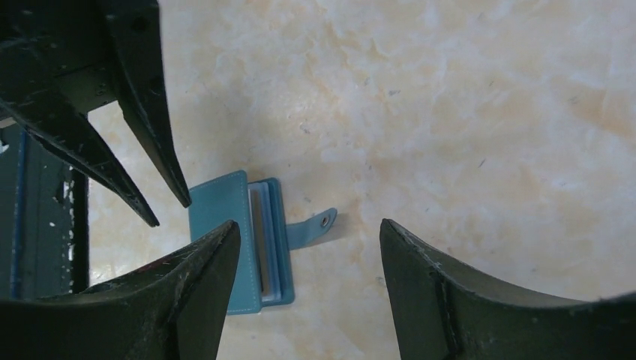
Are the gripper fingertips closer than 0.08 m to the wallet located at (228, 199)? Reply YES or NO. NO.
